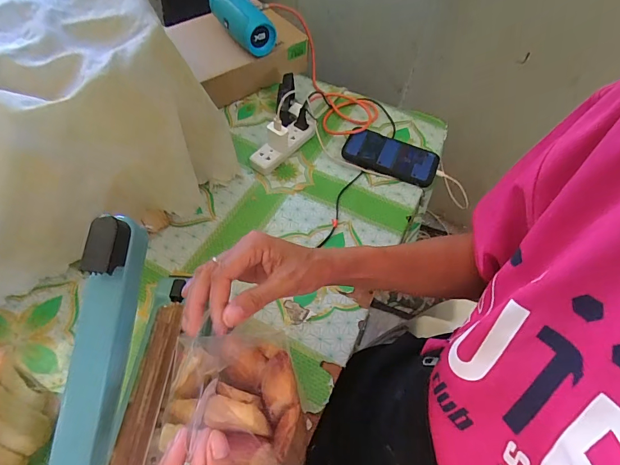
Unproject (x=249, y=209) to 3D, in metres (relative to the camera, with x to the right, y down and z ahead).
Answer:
(-0.100, -0.038, 0.595)

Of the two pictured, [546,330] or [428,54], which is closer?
[546,330]

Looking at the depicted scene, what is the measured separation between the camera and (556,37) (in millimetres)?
940

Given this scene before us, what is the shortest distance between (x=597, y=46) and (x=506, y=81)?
0.754 feet

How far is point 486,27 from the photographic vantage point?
85.7 centimetres

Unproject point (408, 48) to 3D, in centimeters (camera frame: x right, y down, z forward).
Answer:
(22.6, -42.6, 85.1)

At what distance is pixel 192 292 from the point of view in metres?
0.291

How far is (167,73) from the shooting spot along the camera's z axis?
0.466 meters

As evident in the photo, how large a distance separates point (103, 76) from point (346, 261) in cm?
31.9

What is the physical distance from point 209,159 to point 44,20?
26.0cm

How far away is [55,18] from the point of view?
0.447 metres

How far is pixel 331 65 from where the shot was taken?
920 mm

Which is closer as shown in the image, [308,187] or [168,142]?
[168,142]

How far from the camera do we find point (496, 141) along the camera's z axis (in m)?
1.194

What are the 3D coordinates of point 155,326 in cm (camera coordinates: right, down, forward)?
(-17.4, 10.6, 40.6)

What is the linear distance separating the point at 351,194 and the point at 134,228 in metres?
0.392

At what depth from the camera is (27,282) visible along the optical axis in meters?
0.463

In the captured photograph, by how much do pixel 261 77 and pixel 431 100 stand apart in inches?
21.72

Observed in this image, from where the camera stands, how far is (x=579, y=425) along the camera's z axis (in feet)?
0.757

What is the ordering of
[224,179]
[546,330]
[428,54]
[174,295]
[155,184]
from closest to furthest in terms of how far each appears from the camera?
1. [546,330]
2. [174,295]
3. [155,184]
4. [224,179]
5. [428,54]

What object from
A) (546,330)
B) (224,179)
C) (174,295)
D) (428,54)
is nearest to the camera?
(546,330)

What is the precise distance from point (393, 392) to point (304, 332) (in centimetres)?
13.0

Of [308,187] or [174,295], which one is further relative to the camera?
[308,187]
